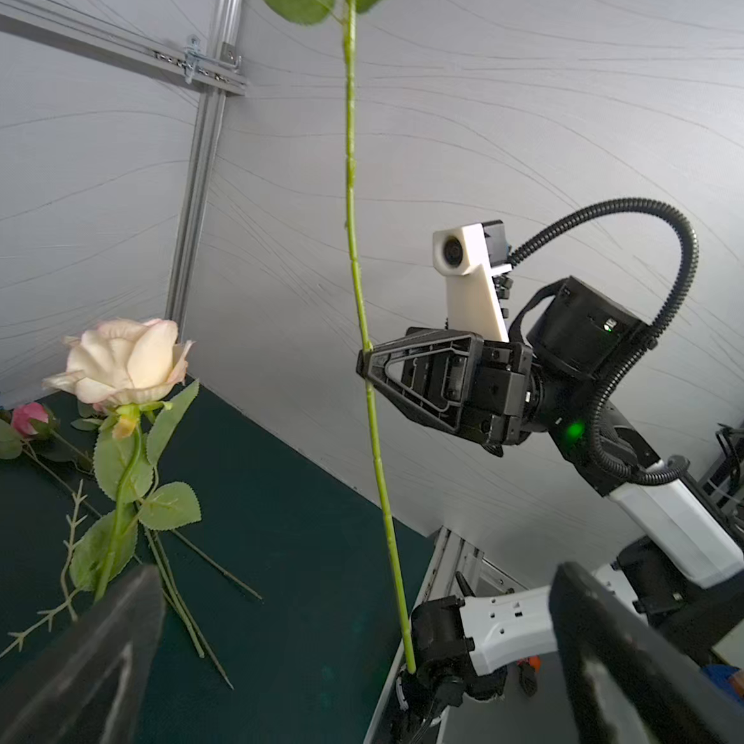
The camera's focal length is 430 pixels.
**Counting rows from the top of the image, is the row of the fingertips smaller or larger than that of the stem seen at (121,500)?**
larger

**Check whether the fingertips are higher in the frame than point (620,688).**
yes

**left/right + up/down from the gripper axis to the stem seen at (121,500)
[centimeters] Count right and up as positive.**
(-14.0, -11.0)

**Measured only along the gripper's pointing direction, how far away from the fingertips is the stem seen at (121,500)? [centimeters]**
13.7

